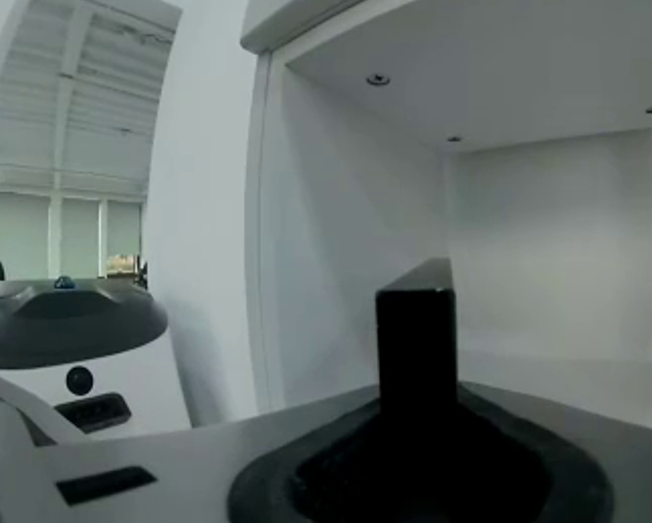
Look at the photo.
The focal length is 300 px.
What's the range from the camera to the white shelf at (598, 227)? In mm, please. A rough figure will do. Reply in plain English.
Close to 208 mm.
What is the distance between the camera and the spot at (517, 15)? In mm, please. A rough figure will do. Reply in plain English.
94 mm from the camera.
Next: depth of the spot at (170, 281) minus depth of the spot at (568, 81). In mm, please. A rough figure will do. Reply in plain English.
The spot at (170, 281) is 972 mm farther back.
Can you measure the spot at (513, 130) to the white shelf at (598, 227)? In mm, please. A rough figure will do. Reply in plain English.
About 128 mm apart.
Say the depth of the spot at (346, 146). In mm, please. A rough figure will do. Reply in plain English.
Maybe 206 mm.
